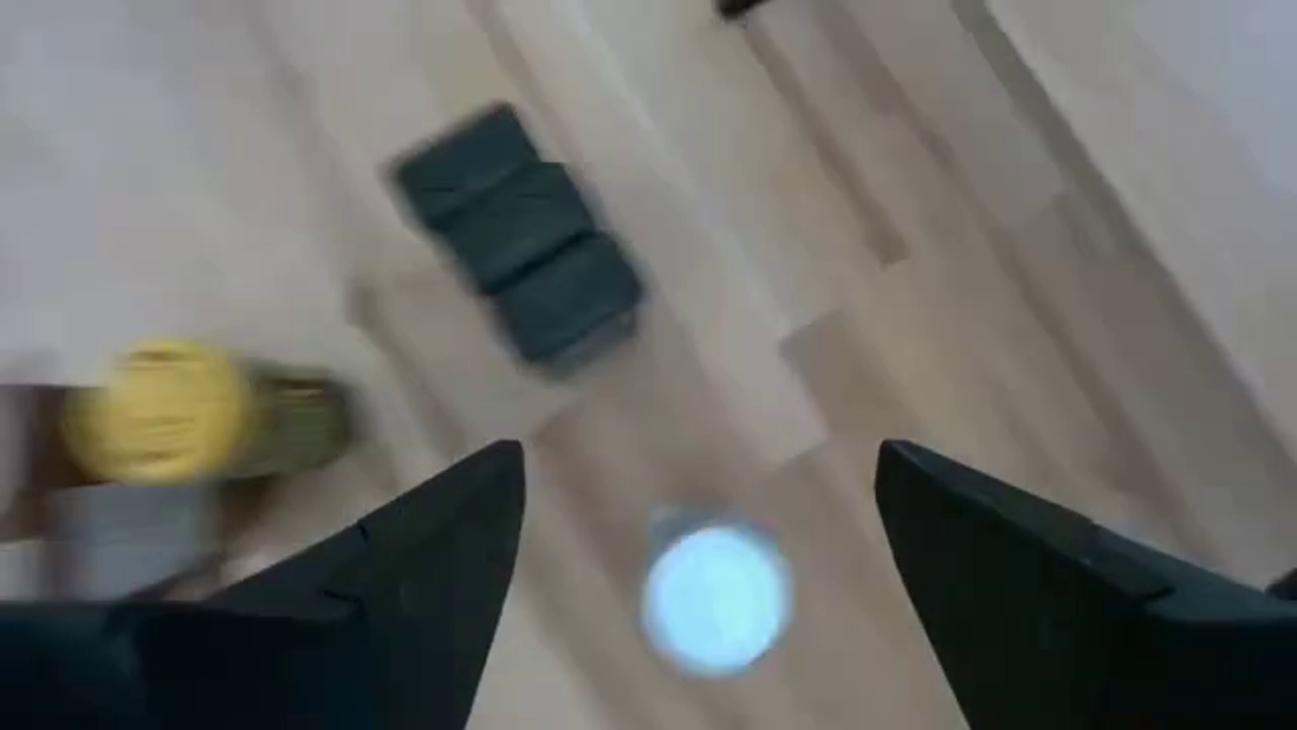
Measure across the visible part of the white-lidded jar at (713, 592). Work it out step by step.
Real span: about 4.9 cm
Opposite edges: (641, 592), (793, 592)
Apparent span = 793 - 641 = 152 px
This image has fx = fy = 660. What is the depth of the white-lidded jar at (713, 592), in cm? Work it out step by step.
Distance from the camera = focal length * real span / apparent span = 660 * 4.9 / 152 = 21.3 cm
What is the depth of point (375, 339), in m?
0.32
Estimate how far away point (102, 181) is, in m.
0.33
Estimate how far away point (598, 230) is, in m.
0.25
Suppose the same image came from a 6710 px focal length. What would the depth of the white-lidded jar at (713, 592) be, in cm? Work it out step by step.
Distance from the camera = focal length * real span / apparent span = 6710 * 4.9 / 152 = 216.3 cm
